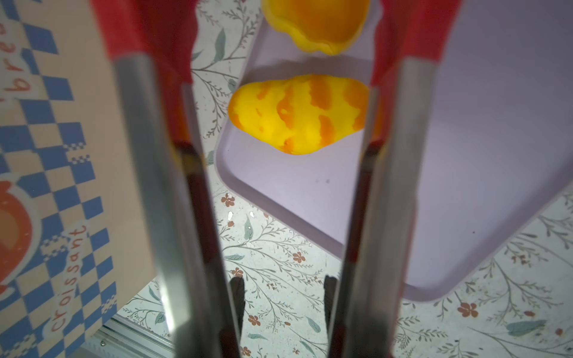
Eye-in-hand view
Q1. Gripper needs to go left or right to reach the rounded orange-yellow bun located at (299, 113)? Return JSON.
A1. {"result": "right"}

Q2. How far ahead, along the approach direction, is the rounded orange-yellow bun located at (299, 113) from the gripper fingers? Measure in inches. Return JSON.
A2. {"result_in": 3.7}

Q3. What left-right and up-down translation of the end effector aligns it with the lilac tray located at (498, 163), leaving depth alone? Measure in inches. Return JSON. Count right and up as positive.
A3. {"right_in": 7.1, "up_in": 0.8}

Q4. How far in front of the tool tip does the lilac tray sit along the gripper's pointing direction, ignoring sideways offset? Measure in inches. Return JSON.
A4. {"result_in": 3.5}

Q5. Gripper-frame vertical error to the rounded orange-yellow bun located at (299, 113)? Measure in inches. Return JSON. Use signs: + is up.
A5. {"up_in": 2.3}

